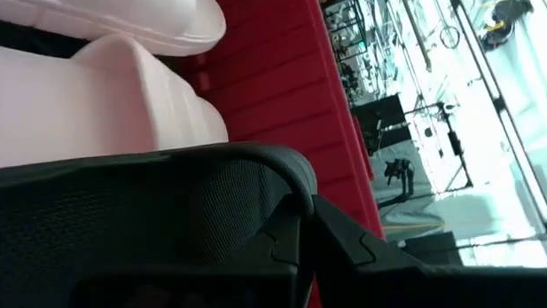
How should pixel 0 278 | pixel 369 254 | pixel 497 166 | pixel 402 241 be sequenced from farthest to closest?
pixel 497 166 → pixel 402 241 → pixel 0 278 → pixel 369 254

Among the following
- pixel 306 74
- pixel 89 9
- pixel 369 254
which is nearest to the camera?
pixel 369 254

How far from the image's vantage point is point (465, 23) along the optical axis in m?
3.178

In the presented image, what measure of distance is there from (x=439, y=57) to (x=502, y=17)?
74.2 cm

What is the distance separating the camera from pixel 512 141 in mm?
2644

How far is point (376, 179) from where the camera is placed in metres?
2.833

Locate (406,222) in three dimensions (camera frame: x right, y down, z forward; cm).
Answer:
(128.6, 66.1, 273.5)

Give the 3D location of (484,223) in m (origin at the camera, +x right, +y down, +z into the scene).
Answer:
(1.917, 0.629, 2.548)

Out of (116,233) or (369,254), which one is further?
(116,233)

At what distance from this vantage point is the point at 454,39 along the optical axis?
126.16 inches

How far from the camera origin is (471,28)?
123.43 inches

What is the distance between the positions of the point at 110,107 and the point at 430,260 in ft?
8.138

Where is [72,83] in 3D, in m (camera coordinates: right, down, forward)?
(-0.118, -0.041, 0.167)

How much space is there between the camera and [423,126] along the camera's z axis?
2.913 m

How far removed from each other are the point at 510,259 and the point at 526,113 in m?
1.376

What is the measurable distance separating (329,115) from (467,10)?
3974mm

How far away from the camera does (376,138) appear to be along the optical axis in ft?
9.486

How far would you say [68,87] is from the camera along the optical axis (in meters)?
0.166

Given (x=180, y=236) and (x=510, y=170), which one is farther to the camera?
(x=510, y=170)

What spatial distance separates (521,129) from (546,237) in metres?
0.982

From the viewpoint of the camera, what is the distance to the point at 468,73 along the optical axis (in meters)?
3.006

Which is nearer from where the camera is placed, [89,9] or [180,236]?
[180,236]

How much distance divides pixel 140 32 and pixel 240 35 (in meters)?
0.137
